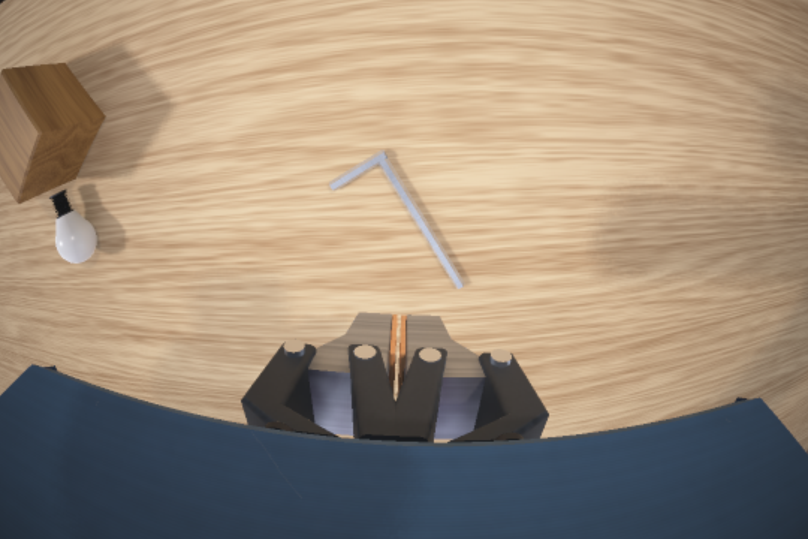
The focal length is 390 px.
<question>What is the remaining forward travel for the fingers to reach the cube?
A: 0.03 m
B: 0.04 m</question>
<answer>B: 0.04 m</answer>
<question>What is the forward (approach-axis) distance from the jaw tips to the spot at pixel (551,412)?
A: 0.09 m
B: 0.24 m
C: 0.15 m
D: 0.06 m</question>
<answer>A: 0.09 m</answer>
<question>How big a vertical shift, in the tool frame, aims the gripper at the spot at pixel (379,135)?
A: down by 0.05 m
B: up by 0.05 m</question>
<answer>B: up by 0.05 m</answer>
<question>The hex key vs the bulb, closer to tool tip?
A: the hex key
B: the bulb</question>
<answer>A: the hex key</answer>
<question>lateral delta fingertips to the cube
A: right by 0.17 m
B: left by 0.17 m</question>
<answer>B: left by 0.17 m</answer>
<question>Ignoring left-right and up-down, how far ahead of the fingers along the approach axis is the spot at pixel (379,135)?
A: 0.05 m
B: 0.16 m
C: 0.27 m
D: 0.09 m</question>
<answer>D: 0.09 m</answer>
<question>For alignment with the spot at pixel (379,135), would you move the gripper left or right?
A: left
B: right</question>
<answer>A: left</answer>
